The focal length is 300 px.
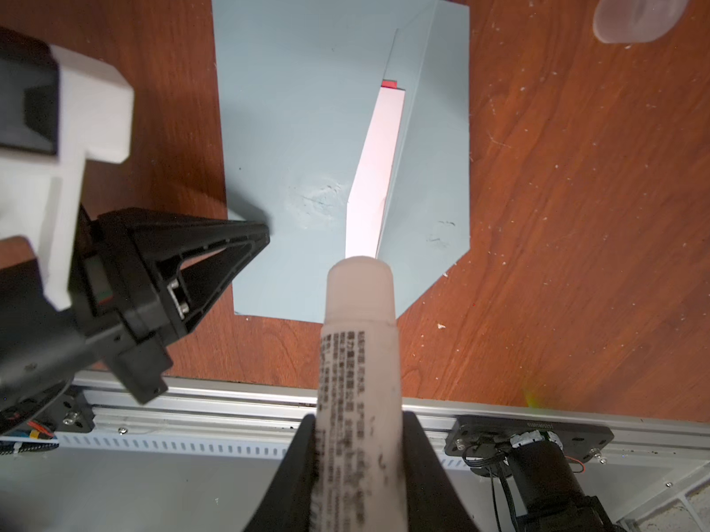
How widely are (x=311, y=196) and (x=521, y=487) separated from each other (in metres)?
0.358

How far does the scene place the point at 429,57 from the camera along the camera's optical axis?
0.532 feet

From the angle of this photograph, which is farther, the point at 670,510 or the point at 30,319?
the point at 670,510

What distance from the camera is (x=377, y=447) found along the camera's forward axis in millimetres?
76

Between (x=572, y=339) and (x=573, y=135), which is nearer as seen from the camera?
(x=573, y=135)

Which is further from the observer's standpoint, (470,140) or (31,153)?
(470,140)

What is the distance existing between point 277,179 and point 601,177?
0.220m

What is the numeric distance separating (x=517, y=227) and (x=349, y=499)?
209 mm

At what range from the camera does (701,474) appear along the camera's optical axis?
0.436 metres

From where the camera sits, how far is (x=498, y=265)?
0.239 m

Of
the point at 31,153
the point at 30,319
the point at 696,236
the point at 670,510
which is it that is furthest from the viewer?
the point at 670,510

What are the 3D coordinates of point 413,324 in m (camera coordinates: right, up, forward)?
(0.053, -0.050, 0.274)

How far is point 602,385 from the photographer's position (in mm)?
326

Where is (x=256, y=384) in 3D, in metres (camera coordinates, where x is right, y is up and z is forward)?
(-0.107, -0.119, 0.327)

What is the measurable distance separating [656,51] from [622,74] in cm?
1.7

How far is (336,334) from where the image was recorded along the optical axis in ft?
0.297

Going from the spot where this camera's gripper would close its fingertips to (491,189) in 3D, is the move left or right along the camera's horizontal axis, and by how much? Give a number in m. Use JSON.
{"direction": "right", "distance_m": 0.094}

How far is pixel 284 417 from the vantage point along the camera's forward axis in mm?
351

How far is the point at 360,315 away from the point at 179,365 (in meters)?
0.285

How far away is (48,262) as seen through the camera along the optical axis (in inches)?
4.72

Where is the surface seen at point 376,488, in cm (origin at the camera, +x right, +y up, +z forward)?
(0.5, -4.7, 6.9)

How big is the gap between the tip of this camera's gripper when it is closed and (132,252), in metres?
0.132

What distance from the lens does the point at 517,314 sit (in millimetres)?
269

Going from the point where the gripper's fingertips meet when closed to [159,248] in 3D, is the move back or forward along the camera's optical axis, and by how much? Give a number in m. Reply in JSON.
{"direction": "forward", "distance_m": 0.058}

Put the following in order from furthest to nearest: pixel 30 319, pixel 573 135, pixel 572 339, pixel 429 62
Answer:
pixel 572 339 → pixel 573 135 → pixel 429 62 → pixel 30 319

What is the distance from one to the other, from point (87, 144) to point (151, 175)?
9.3 centimetres

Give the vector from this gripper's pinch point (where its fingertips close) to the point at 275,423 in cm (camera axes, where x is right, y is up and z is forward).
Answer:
(-9.3, -12.3, 25.9)
